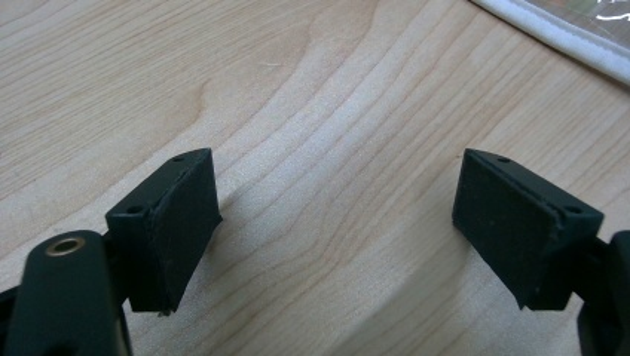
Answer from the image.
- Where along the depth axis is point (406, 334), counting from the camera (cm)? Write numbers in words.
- Nine centimetres
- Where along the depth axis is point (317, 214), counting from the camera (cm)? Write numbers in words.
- Ten centimetres
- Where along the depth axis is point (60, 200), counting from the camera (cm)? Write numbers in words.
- Ten centimetres
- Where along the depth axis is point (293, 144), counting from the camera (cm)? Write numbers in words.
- Eleven centimetres
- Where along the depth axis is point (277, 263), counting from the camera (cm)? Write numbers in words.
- Ten centimetres
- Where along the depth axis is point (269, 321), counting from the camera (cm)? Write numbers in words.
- Nine centimetres
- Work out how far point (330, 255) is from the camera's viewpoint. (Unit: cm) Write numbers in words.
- Ten centimetres
